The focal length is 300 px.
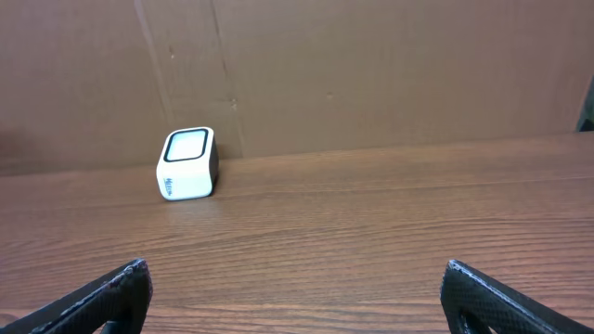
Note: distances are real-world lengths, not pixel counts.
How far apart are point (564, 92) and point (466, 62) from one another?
0.631ft

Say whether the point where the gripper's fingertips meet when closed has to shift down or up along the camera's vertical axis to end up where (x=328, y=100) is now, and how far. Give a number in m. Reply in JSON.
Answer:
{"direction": "up", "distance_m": 0.162}

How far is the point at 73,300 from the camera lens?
0.217 feet

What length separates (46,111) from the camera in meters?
0.65

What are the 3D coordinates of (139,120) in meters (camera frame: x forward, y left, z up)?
(0.639, 0.330, 0.097)

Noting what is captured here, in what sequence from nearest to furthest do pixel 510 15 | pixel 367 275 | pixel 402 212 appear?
pixel 367 275 < pixel 402 212 < pixel 510 15

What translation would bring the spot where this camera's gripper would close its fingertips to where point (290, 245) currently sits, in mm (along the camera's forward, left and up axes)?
(286, 5, -66)

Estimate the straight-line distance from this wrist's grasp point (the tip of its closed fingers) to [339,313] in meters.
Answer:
0.22

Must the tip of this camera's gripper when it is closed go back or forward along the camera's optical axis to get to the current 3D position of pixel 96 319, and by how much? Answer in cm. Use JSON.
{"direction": "back", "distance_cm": 2.4}

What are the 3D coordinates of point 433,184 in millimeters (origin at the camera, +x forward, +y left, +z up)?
(467, -217, -29)

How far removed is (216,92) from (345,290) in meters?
0.45

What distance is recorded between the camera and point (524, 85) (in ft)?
1.79

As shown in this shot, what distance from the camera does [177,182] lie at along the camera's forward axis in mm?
502

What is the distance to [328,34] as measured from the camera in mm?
536

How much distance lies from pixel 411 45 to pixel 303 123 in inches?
9.53

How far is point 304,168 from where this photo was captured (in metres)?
0.57

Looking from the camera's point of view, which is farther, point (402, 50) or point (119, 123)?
point (119, 123)

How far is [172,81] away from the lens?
0.60 meters

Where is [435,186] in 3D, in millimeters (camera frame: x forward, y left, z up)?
(461, -217, -33)

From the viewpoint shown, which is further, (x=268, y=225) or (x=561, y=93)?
(x=561, y=93)

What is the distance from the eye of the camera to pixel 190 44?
1.846ft

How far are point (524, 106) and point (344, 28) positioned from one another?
0.37 m

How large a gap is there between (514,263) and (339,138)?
37.2 cm

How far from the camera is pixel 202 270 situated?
1.175 feet

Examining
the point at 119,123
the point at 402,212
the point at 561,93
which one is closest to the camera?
the point at 402,212

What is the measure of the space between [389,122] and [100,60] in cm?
58.5

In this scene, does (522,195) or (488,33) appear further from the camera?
(488,33)
